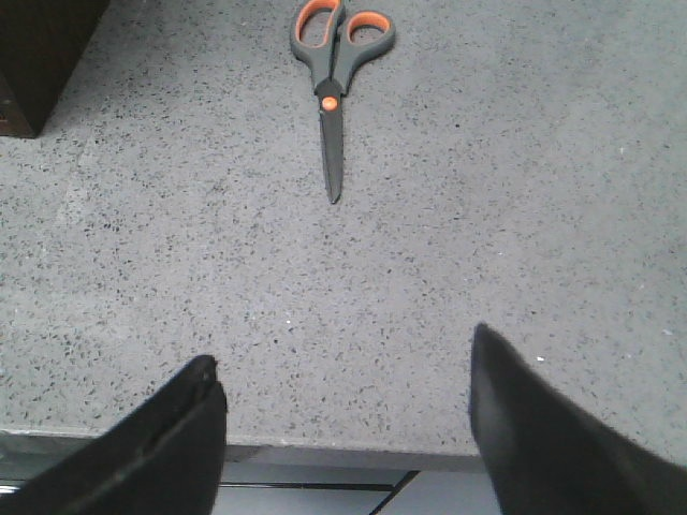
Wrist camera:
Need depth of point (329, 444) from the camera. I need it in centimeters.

Approximately 23.9 centimeters.

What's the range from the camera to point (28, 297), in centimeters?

The depth is 26.5 centimeters.

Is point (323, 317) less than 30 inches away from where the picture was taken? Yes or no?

Yes

